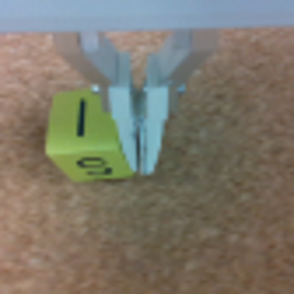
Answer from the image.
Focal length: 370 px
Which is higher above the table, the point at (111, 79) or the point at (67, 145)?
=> the point at (111, 79)
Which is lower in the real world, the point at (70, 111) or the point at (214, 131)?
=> the point at (214, 131)
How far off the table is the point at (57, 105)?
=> 24 millimeters
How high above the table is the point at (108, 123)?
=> 27 millimeters
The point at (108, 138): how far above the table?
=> 26 millimeters
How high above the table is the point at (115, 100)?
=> 59 millimeters
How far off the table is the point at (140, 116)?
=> 35 millimeters
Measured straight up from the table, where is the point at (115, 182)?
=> 0 millimeters
